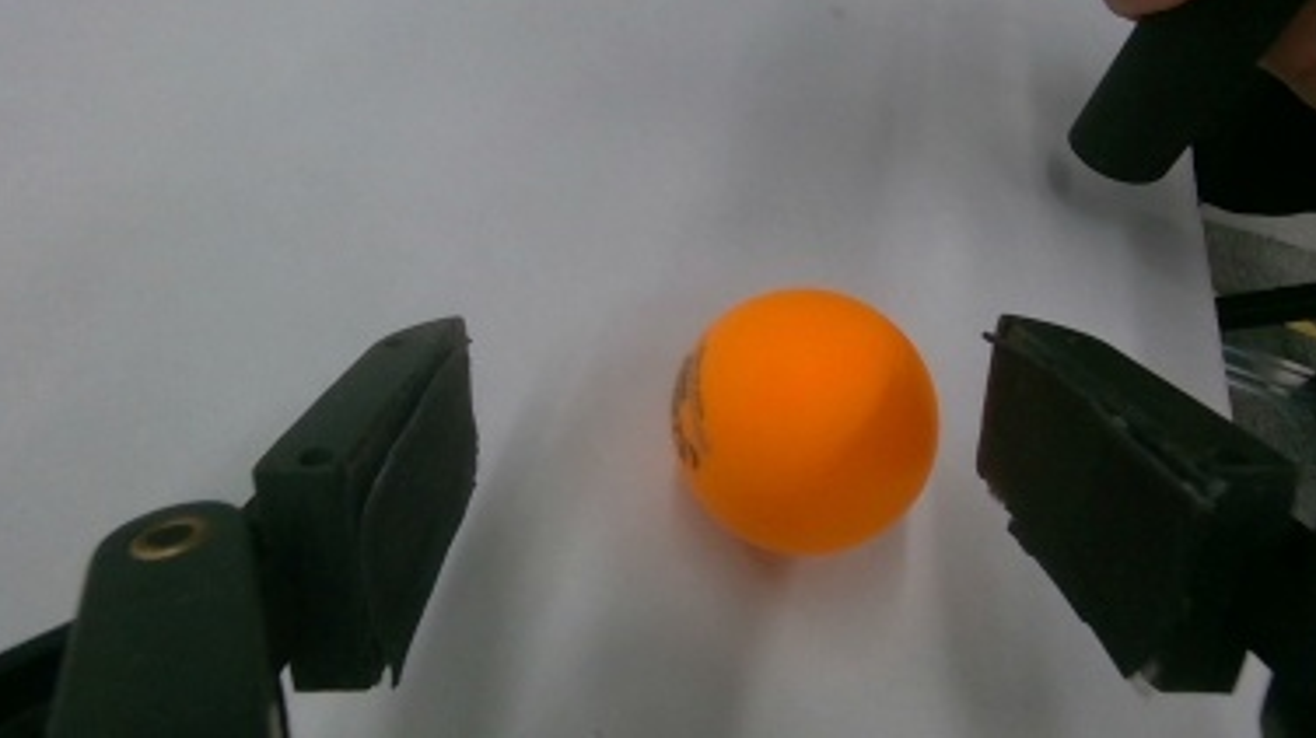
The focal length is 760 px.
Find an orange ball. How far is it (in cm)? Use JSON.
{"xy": [803, 407], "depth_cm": 10.2}
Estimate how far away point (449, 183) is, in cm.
16.2
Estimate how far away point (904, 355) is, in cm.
10.8
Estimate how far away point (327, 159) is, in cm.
16.0
